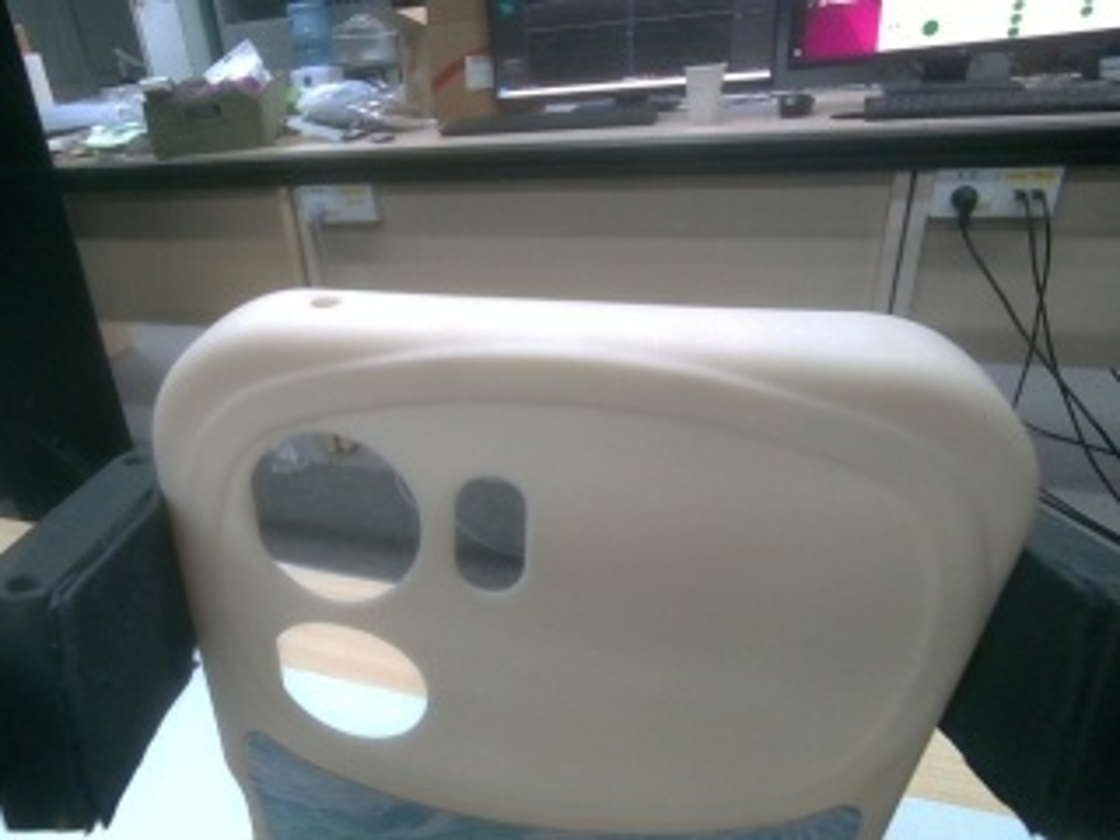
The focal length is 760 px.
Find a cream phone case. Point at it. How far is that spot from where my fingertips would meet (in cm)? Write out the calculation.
Where the fingertips would meet: at (518, 465), depth ≈ 11.2 cm
Cream phone case: at (607, 575), depth ≈ 7.2 cm
Ahead = object depth − fingertip depth = 7.2 − 11.2 = -4.0 cm
Right of the fingertips ≈ 0.5 cm
Down from the fingertips ≈ 0.8 cm
Distance = √(ahead² + right² + down²) = √((-4.0)² + 0.5² + 0.8²) = 4.1 cm
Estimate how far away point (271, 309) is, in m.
0.07
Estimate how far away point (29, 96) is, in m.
1.20
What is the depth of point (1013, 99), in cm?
122.7
